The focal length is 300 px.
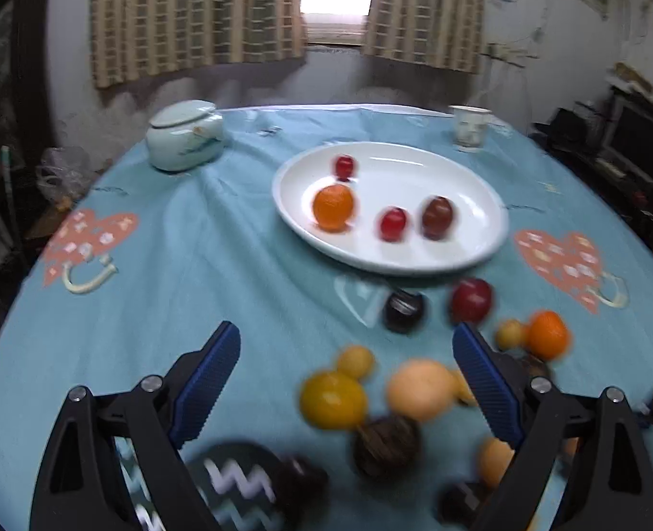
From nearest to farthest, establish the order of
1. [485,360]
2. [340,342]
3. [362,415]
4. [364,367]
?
1. [485,360]
2. [362,415]
3. [364,367]
4. [340,342]

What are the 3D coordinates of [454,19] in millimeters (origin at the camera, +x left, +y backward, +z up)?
(-420, -660, 822)

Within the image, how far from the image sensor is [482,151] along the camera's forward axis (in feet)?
1.541

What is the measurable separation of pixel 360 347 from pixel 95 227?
339 millimetres

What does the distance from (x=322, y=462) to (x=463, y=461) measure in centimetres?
8.8

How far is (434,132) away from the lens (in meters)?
0.519

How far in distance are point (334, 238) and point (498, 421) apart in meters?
0.228

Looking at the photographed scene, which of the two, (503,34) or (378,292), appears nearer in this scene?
(378,292)

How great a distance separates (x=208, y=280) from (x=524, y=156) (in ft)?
1.928

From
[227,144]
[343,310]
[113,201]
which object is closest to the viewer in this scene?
[343,310]

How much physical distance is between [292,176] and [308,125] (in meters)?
0.245

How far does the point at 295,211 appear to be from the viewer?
0.978 feet

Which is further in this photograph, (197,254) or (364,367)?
(197,254)

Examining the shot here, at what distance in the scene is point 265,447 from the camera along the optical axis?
15.2 centimetres

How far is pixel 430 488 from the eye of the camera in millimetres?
131

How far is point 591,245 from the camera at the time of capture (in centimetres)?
28.2

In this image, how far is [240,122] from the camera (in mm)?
533

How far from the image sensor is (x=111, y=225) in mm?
289

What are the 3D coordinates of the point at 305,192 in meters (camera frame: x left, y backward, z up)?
(0.024, -0.333, 0.084)

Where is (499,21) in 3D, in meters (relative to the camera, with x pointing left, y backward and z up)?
(-0.697, -0.730, 0.987)

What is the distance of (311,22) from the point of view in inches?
31.29

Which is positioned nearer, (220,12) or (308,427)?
(308,427)

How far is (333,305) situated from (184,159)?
31.4cm
